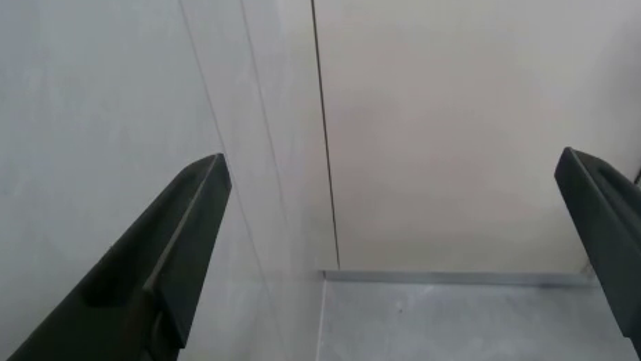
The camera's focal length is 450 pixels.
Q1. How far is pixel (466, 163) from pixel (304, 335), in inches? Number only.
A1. 12.8

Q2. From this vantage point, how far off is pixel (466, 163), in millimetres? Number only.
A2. 552

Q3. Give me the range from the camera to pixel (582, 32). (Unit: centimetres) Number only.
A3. 41.5

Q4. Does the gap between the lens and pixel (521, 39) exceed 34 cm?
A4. yep

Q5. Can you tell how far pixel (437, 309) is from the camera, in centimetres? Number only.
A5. 78.6

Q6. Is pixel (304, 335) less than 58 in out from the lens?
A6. yep

